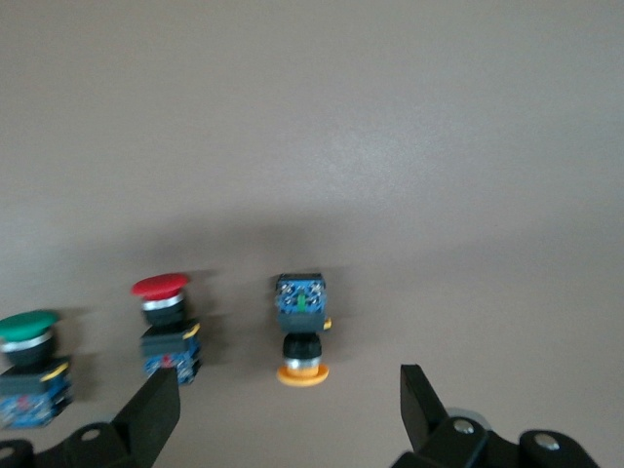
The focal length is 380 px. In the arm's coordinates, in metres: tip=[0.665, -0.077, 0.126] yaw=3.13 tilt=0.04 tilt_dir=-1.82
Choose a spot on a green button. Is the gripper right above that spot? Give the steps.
Green button: pixel (26, 326)
Going straight down, the gripper lands at: (296, 306)
Offset right in the picture ≈ -0.194 m
Offset up in the picture ≈ -0.009 m
Picture right, in the arm's axes = (cos(yaw), sin(yaw)) = (cos(3.13), sin(3.13)) = (-1.000, 0.012)
Picture up, in the arm's axes = (-sin(yaw), cos(yaw)) = (-0.012, -1.000)
Move = offset right × picture right + offset up × picture up = -0.194 × (-1.000, 0.012) + (-0.009) × (-0.012, -1.000) = (0.194, 0.007) m
New position = tip + move = (0.665, -0.077) + (0.194, 0.007) = (0.859, -0.070) m
Distance to move = √(0.194² + 0.007²) = 0.194 m
Lined up (within 0.02 m)? 0.194 ≥ 0.02, so no
